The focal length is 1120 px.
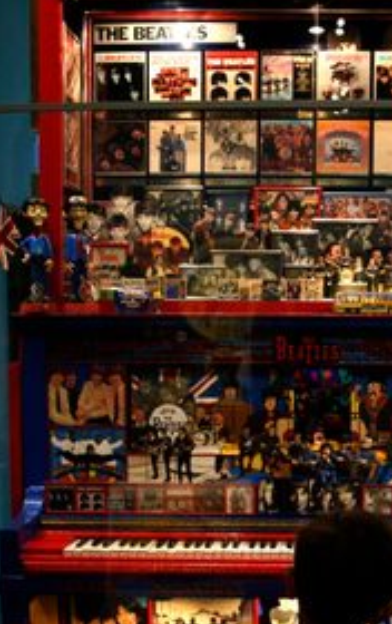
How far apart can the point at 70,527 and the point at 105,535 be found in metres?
0.12

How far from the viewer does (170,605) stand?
142 inches

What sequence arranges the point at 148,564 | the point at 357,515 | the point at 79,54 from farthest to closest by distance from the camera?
1. the point at 79,54
2. the point at 148,564
3. the point at 357,515

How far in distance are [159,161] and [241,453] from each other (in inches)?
41.2

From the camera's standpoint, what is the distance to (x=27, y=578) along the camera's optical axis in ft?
10.8

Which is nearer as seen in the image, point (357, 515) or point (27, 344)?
point (357, 515)

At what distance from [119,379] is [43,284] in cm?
38

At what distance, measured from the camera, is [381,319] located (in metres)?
3.42

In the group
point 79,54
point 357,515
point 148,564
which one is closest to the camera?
point 357,515

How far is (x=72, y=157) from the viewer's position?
3.76 meters

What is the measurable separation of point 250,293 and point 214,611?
1.04 metres

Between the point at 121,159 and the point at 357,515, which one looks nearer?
the point at 357,515

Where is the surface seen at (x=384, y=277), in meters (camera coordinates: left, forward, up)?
(-0.60, 3.56, 0.11)

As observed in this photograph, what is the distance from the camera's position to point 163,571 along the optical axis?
10.7ft

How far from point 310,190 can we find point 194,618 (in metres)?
1.47

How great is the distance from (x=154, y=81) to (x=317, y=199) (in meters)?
0.68

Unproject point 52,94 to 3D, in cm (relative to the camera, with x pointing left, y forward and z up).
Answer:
(44, 368, 67)

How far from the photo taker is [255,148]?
3881mm

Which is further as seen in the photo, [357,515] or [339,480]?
[339,480]

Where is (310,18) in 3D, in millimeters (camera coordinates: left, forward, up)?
(-388, 3878, 967)

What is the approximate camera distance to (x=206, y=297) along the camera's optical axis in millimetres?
3593

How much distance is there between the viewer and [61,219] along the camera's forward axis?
3695 millimetres

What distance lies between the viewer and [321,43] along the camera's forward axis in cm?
391
